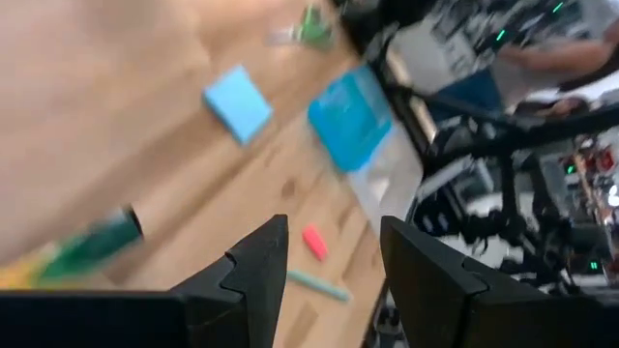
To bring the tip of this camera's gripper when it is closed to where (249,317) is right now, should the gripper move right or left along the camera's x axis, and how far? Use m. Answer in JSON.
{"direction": "left", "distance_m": 0.022}

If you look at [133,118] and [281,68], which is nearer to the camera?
[133,118]

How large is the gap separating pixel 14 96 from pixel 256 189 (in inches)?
9.53

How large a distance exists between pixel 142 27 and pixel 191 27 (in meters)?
0.063

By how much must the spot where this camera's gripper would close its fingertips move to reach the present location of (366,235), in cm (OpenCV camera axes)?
(8.6, 8.4, 44.5)

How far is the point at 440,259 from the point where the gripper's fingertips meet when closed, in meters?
0.042

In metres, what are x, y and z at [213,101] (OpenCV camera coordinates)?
(-0.118, -0.092, 0.376)

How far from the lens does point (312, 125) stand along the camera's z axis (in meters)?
0.515

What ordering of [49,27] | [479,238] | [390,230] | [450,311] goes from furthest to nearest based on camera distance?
[479,238] > [49,27] > [390,230] > [450,311]

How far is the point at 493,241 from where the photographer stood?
85.0 centimetres

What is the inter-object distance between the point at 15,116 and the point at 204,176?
164 mm

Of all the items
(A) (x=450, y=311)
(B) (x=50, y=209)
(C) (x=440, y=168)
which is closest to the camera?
(A) (x=450, y=311)

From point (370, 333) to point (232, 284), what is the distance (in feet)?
1.690

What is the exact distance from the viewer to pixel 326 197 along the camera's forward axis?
1.639 feet

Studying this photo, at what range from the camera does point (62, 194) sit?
0.843 feet

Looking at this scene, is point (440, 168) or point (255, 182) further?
point (440, 168)

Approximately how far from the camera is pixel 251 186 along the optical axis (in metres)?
0.399

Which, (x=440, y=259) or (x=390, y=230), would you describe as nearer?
(x=440, y=259)

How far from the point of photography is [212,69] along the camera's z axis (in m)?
0.394

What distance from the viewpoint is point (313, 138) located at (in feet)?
1.667

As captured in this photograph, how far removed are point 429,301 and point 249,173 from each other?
0.346 meters

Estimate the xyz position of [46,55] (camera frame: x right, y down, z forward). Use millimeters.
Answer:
(-230, -106, 270)

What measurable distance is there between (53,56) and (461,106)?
68.3cm

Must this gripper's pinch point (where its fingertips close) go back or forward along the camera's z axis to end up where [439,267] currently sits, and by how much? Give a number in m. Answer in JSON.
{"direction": "back", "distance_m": 0.040}

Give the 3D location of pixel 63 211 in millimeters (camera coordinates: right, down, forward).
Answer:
(-205, 28, 255)

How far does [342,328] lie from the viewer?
1.519ft

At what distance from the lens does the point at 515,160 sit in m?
0.895
